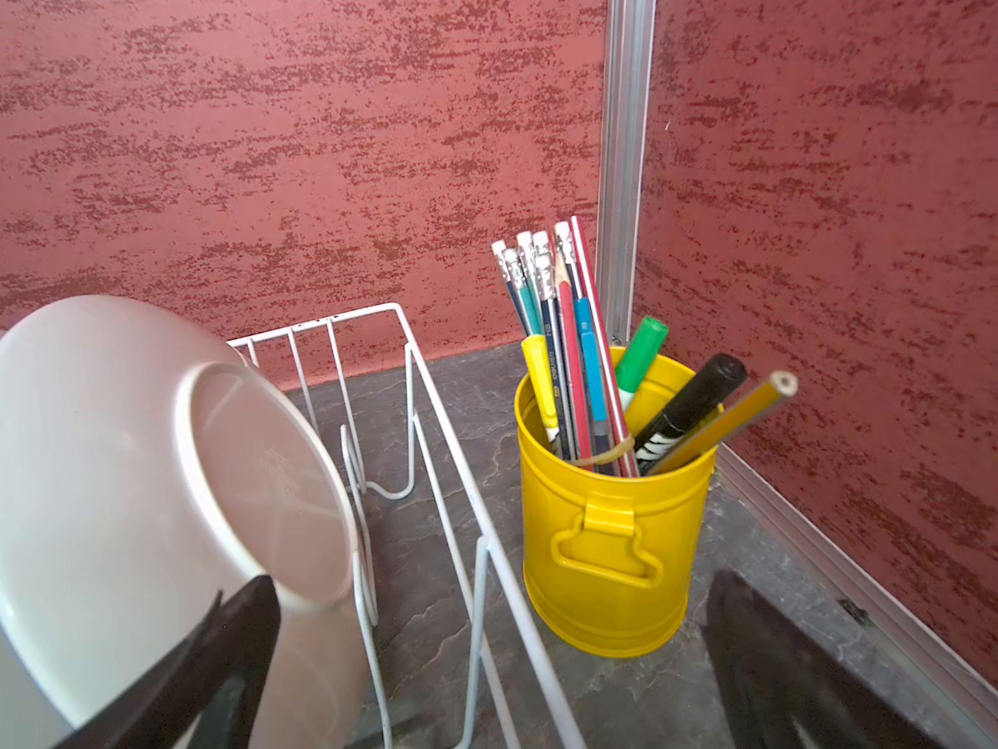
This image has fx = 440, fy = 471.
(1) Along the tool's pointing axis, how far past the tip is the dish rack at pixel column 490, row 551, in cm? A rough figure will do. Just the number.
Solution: 4
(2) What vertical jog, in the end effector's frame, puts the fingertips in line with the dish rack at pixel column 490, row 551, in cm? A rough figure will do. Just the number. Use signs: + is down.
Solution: 3
